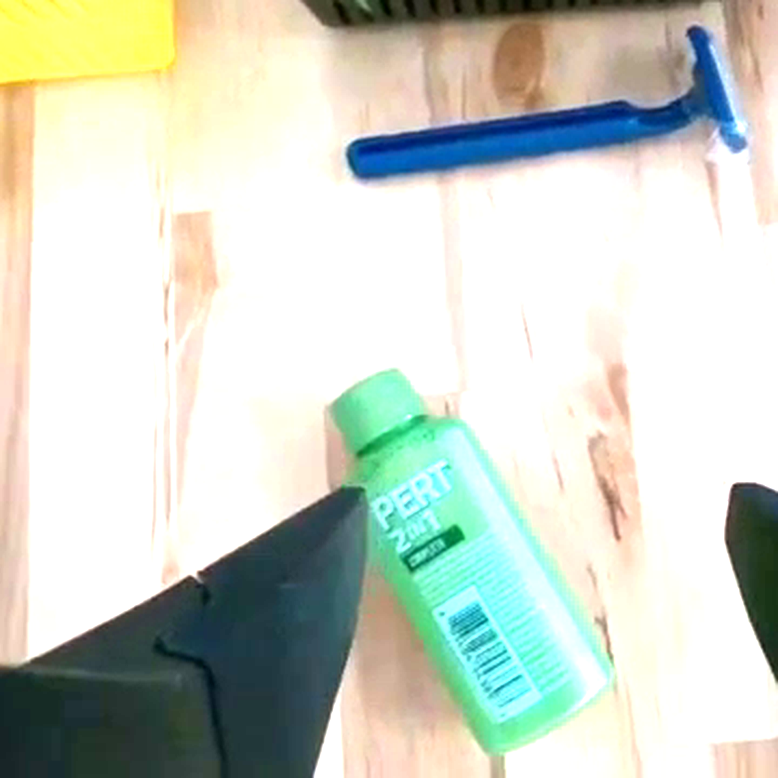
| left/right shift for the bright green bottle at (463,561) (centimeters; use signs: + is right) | -1.8 |
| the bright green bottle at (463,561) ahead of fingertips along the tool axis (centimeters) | 4.9 |
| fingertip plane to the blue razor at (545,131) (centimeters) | 12.2 |
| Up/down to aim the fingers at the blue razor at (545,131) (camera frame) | up |
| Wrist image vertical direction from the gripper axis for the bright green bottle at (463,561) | down |
